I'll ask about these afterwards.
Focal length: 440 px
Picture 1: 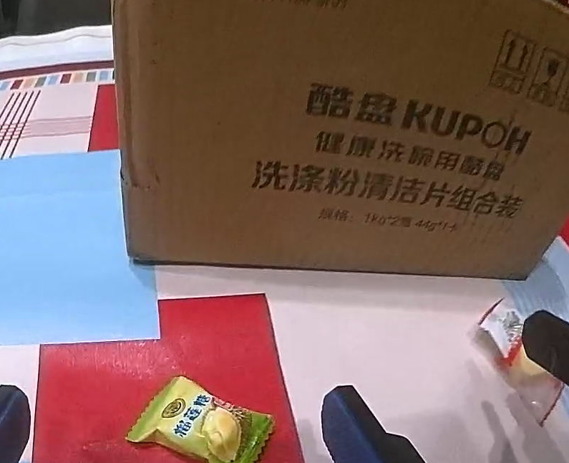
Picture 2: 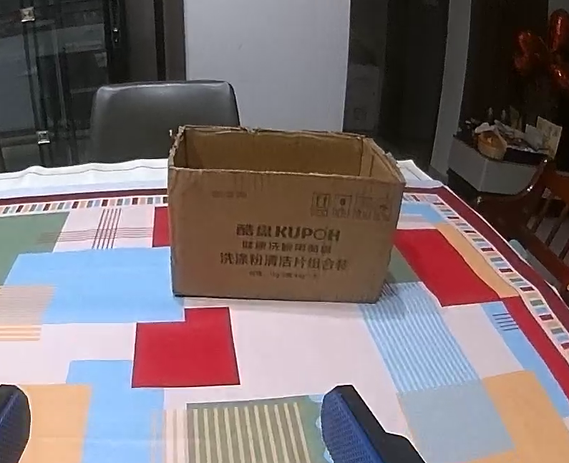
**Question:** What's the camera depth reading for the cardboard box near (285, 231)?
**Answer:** ~17.0 inches

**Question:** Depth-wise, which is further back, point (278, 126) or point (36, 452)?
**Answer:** Point (278, 126)

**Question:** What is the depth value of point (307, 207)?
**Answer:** ~16.5 inches

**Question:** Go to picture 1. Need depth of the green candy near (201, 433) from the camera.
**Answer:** ~5.1 inches

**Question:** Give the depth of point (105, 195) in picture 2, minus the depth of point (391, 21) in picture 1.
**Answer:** 21.4 inches

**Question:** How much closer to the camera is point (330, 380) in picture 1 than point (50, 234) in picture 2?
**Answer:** 15.4 inches

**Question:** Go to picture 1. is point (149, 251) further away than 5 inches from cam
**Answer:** Yes

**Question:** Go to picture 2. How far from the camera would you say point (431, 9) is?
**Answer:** ~107.7 inches

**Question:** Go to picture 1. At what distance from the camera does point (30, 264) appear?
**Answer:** ~7.1 inches

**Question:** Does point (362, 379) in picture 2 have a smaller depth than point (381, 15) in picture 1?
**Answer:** No

